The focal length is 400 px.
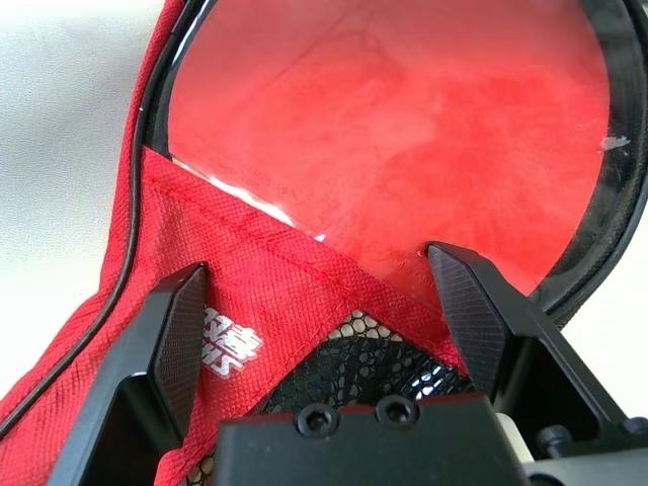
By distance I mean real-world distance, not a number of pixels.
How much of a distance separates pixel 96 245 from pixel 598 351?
20.5 cm

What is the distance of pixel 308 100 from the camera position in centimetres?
15.6

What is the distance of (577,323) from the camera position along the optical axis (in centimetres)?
16.1

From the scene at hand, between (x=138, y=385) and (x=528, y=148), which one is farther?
(x=528, y=148)

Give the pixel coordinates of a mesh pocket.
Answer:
[354,366]

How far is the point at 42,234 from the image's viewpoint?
0.154 meters

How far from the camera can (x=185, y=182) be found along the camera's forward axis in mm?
146

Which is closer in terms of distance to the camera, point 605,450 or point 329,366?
point 605,450

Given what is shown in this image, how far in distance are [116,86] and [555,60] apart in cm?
17.9

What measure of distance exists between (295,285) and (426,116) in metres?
0.084

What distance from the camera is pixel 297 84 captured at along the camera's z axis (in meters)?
0.157

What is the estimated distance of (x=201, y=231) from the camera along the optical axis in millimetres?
141

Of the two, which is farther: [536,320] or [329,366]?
[329,366]

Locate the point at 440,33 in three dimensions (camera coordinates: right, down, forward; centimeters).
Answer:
(4.9, -8.4, 15.9)

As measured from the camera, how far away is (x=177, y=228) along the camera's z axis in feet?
0.467

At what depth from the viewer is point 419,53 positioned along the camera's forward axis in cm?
15.9

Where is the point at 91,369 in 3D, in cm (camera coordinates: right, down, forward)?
(-7.6, 4.2, 13.1)

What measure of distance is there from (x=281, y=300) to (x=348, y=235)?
33mm
